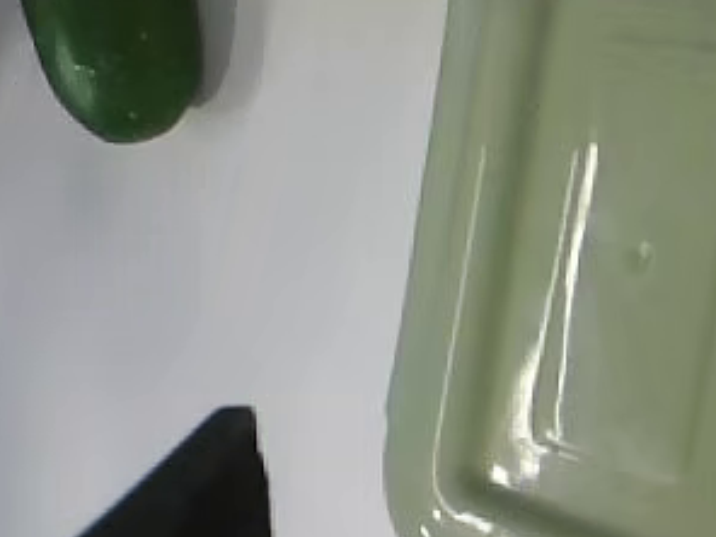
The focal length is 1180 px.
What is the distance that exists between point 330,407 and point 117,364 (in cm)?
8.8

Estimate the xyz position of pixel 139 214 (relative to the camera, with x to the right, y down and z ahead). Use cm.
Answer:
(-6.6, -1.7, 37.5)

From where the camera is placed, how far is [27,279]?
1.348 feet

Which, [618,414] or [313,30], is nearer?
[618,414]

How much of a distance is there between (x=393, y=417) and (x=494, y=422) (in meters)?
0.026

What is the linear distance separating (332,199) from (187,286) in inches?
2.44

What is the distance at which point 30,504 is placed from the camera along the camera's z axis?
0.411 m

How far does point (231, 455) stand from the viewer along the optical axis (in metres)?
0.107

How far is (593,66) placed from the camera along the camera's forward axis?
20.2cm

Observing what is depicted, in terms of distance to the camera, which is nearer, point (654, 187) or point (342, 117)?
point (654, 187)

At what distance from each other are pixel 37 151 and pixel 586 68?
249 mm

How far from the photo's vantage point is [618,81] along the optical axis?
198 mm

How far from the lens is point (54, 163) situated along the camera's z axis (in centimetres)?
40.1

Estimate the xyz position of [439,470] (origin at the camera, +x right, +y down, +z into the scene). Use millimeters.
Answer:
(15, 38, 224)

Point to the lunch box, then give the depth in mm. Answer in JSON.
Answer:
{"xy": [714, 267], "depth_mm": 186}

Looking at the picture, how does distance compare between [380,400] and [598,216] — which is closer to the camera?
[598,216]

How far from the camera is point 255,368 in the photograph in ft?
1.127

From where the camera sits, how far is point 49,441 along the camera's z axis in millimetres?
404
